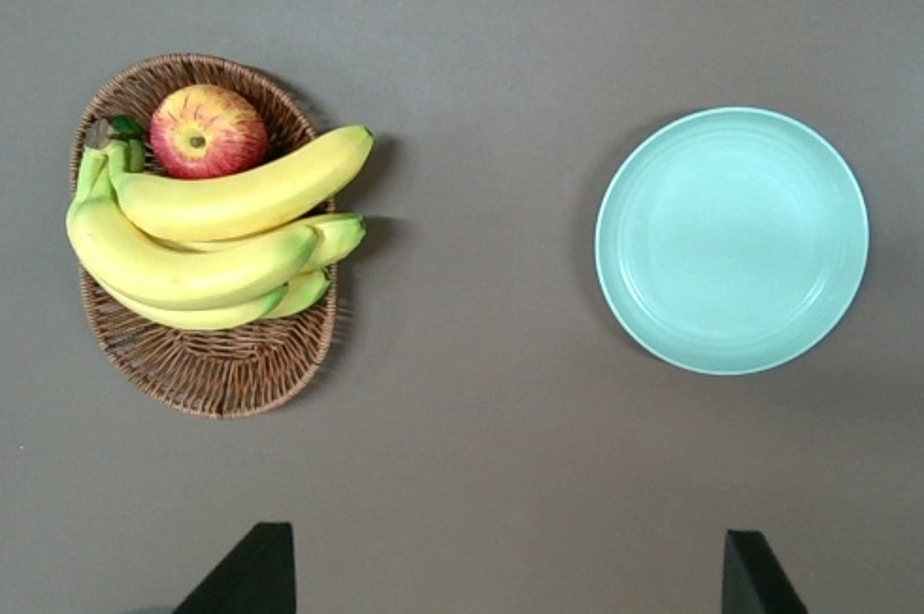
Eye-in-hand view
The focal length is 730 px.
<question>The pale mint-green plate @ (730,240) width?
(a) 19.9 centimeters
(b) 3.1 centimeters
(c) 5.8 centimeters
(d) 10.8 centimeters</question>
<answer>a</answer>
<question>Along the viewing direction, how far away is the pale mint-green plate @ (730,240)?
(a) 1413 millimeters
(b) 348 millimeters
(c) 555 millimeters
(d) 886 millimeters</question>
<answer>c</answer>
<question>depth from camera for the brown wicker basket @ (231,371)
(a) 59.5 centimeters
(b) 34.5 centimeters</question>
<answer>a</answer>
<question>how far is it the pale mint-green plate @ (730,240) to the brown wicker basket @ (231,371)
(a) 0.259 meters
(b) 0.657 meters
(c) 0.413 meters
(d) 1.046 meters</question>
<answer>c</answer>
